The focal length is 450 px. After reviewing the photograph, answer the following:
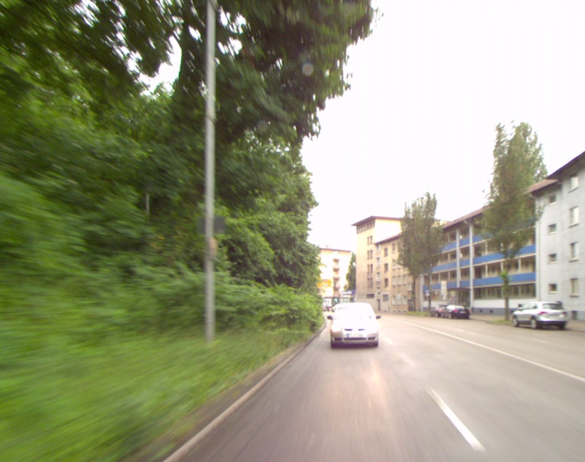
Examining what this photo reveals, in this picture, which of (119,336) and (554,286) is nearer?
(119,336)

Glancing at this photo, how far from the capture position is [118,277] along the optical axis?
11.6 metres

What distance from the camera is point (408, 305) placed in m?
71.8

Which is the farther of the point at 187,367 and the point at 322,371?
the point at 322,371

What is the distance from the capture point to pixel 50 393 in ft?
15.4

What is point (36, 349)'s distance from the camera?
24.7ft

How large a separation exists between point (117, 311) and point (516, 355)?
11.5 m

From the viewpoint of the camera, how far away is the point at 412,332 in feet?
82.3

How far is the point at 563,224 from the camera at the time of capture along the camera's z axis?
36.5 metres

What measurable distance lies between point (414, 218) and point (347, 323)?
49353mm

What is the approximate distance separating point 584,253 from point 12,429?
35.6 metres

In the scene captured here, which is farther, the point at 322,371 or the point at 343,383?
the point at 322,371

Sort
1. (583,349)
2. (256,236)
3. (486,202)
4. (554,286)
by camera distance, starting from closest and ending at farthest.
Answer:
(583,349) < (256,236) < (486,202) < (554,286)

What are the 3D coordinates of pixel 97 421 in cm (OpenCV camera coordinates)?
(-170, 172, 412)

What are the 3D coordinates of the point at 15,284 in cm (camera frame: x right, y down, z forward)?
(-437, 93, 801)

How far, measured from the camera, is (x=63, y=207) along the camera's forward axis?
42.9 feet

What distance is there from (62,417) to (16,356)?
2.35 meters

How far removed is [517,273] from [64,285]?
150 feet

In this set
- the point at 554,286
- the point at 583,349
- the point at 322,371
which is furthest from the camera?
the point at 554,286

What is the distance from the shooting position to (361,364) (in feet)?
41.2

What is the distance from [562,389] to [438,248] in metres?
47.2

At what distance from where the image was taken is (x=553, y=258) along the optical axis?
1495 inches

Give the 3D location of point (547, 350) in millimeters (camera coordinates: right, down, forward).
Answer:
(9264, 4233, 14748)
